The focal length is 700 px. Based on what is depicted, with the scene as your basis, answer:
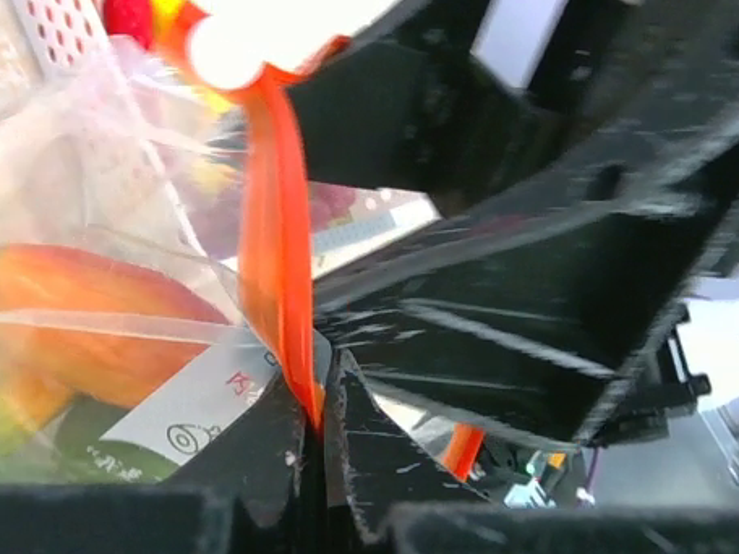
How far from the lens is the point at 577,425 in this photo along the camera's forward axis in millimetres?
160

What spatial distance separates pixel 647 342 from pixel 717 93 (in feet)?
0.167

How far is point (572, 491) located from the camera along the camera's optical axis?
59.3cm

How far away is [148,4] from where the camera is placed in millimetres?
426

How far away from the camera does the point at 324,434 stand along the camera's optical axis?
0.319 feet

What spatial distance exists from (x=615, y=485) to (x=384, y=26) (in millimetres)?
541

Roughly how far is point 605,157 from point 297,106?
112 mm

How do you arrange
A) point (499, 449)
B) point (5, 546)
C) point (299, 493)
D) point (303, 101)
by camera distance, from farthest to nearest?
point (499, 449), point (303, 101), point (299, 493), point (5, 546)

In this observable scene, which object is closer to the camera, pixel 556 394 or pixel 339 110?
pixel 556 394

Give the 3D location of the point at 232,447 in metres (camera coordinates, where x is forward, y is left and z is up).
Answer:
(0.090, 0.018, -0.022)

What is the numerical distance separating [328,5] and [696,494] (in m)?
0.589

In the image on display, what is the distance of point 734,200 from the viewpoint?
130 mm

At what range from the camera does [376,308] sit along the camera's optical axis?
5.78 inches

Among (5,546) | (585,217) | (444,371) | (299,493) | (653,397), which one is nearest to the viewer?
(5,546)

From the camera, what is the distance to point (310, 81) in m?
0.216

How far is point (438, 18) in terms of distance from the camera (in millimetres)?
216

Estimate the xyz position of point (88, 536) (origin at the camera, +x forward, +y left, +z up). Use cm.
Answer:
(3.2, 1.3, -1.2)

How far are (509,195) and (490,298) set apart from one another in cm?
2.3

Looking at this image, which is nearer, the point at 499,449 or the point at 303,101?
the point at 303,101

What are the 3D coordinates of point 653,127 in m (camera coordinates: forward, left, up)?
(0.131, -0.051, 0.027)

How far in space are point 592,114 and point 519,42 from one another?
2.019ft

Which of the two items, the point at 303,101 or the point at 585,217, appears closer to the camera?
the point at 585,217

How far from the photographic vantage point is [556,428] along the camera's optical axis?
0.163 meters
